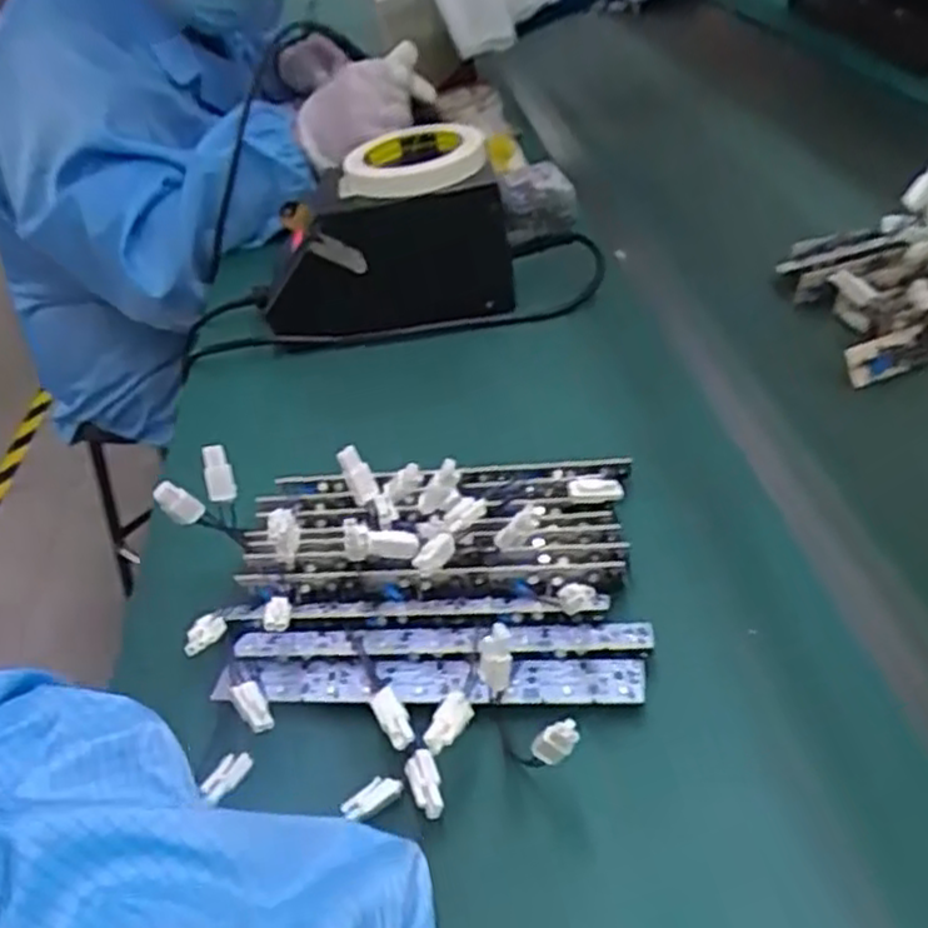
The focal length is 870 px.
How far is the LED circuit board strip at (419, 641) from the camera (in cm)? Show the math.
Endpoints: (235, 644), (653, 636)
Physical size ≈ 19.1 cm
Size in the image = √((653 − 235)² + (644 − 636)²) = 418 px
Distance from the camera = focal length × physical size / size in the image = 870 × 19.1 / 418 = 39.8 cm
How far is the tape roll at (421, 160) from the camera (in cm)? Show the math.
Endpoints: (339, 182), (485, 145)
Physical size ≈ 11.2 cm
Size in the image = √((485 − 339)² + (182 − 145)²) = 151 px
Distance from the camera = focal length × physical size / size in the image = 870 × 11.2 / 151 = 64.5 cm
